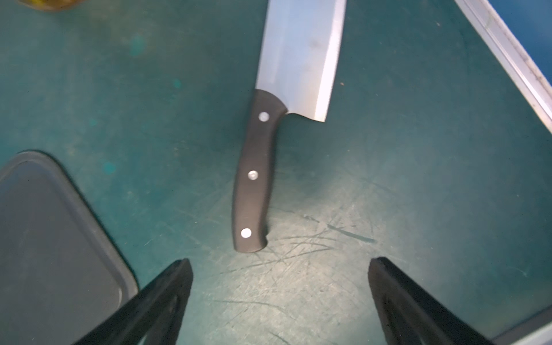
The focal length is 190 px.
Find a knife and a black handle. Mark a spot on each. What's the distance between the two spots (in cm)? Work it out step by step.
Knife: at (303, 24), depth ~ 16.9 cm
Black handle: at (256, 164), depth ~ 17.3 cm
Difference across the image ~ 12.1 cm
Depth difference = 17.3 - 16.9 = 0.4 cm
Distance = sqrt(difference across the image**2 + depth difference**2) = sqrt(12.1**2 + 0.4**2) = 12.1 cm
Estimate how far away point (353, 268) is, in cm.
17.9
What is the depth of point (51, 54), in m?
0.20
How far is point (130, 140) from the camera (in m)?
0.20
